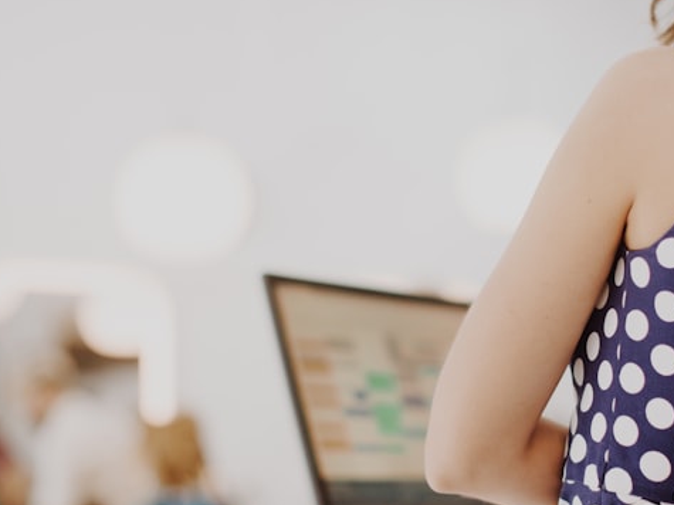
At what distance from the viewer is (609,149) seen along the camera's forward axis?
929 mm

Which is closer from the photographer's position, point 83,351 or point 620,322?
point 620,322

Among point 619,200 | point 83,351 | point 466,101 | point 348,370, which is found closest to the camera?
point 619,200

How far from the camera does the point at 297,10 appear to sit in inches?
223

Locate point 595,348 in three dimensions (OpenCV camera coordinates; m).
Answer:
(0.18, 0.07, 0.96)

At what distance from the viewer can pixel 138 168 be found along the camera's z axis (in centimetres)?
529

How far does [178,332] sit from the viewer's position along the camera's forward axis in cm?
529

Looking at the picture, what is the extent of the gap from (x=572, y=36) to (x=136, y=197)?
7.32ft

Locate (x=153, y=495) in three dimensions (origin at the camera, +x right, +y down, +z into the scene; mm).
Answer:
(-669, 892, 5035)

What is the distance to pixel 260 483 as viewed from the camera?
5.34 meters

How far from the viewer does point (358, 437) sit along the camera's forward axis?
184 cm

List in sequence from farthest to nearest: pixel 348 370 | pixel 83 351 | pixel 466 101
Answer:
1. pixel 466 101
2. pixel 83 351
3. pixel 348 370

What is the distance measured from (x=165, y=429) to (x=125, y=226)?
84 centimetres

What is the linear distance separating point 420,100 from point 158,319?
4.99 feet

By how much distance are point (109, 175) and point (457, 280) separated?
156cm

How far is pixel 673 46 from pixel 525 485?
1.12ft

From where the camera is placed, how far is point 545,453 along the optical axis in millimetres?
1020

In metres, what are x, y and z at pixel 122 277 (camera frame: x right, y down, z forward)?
(-0.80, 0.10, 5.22)

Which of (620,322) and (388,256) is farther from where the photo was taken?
(388,256)

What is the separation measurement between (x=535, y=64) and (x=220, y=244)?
69.0 inches

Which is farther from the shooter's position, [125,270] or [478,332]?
[125,270]

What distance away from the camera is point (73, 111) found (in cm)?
521

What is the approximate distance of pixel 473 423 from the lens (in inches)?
38.2
